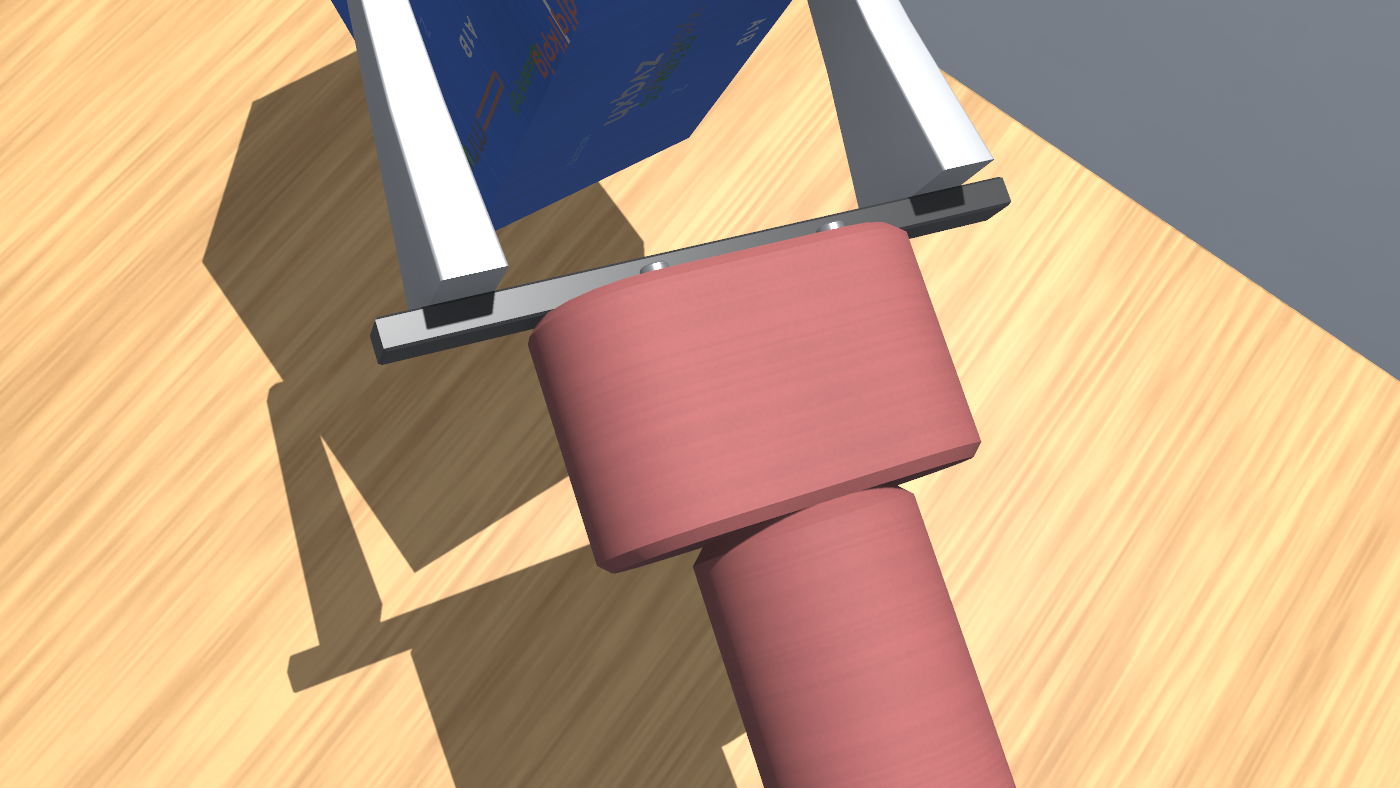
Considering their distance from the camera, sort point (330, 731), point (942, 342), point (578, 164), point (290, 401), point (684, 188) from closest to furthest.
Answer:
point (942, 342) → point (578, 164) → point (330, 731) → point (290, 401) → point (684, 188)

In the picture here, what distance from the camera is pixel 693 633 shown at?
352mm

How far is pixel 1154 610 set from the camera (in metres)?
0.37

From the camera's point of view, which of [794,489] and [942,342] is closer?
[794,489]

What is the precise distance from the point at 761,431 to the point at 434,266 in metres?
0.06

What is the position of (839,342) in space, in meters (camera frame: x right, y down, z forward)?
(0.024, -0.009, 0.233)

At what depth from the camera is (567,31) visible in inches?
9.14

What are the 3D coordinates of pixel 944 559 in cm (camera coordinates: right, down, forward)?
(6.5, 4.4, 36.5)

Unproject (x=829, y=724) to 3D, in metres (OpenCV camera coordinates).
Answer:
(0.021, 0.053, 0.220)

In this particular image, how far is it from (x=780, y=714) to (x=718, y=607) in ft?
0.07

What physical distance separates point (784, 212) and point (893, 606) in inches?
7.52

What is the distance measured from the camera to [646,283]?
0.23 m

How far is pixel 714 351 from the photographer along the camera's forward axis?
0.23m

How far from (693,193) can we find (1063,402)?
11.9 cm

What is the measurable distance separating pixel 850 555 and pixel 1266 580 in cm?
19.9

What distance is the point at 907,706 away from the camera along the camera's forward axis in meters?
0.22

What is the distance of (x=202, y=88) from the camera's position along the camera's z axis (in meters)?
0.39

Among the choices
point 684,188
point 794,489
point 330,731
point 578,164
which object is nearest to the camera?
point 794,489

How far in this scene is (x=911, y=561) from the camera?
228mm

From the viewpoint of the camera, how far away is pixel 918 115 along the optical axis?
0.835 ft

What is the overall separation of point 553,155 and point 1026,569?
16.9 centimetres

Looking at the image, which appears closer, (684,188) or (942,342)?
(942,342)
